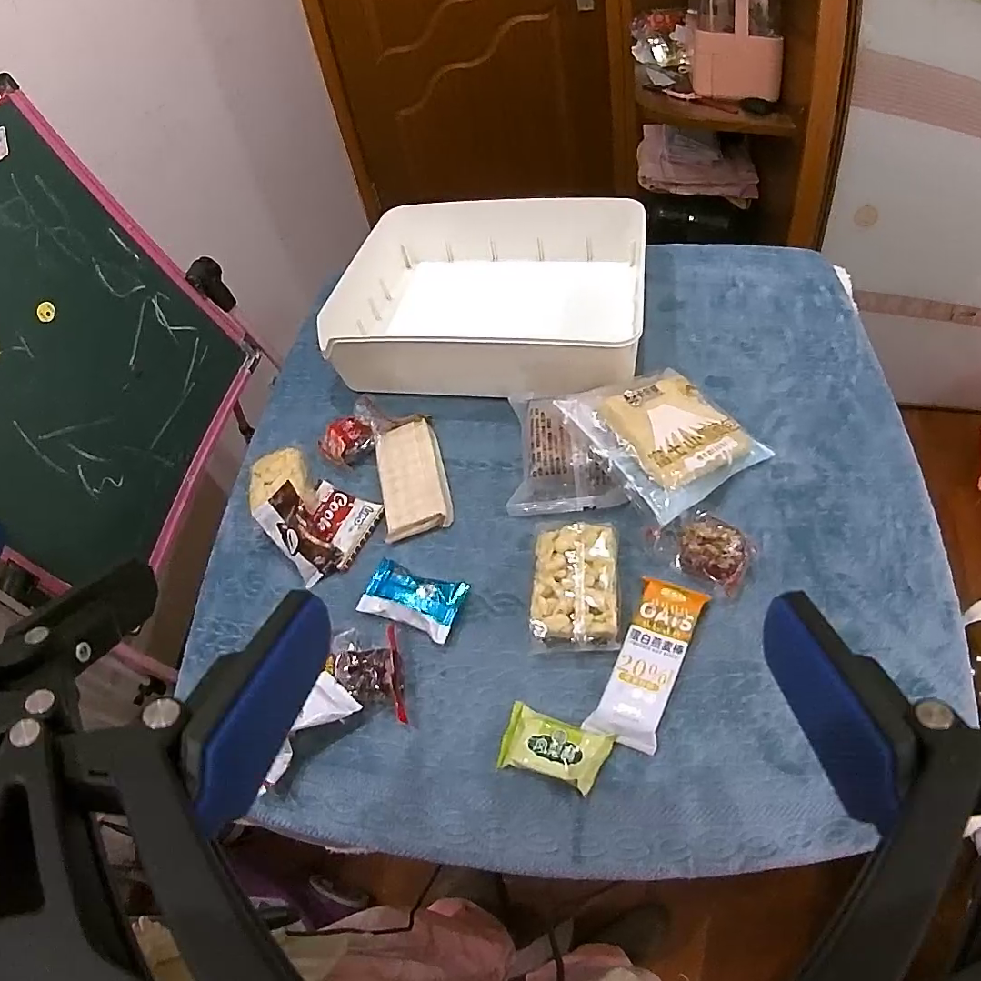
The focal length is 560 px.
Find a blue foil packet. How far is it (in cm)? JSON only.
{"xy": [414, 599], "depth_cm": 40.1}
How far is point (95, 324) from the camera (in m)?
0.575
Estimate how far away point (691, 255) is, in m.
0.642
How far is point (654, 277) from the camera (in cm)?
62.1
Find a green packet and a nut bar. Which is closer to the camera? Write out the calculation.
Green packet: pixel (556, 749), depth ≈ 32.3 cm
Nut bar: pixel (577, 595), depth ≈ 37.6 cm
Compare the depths: 32.3 < 37.6
Closer: green packet
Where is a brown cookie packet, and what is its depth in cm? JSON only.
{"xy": [314, 526], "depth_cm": 43.2}
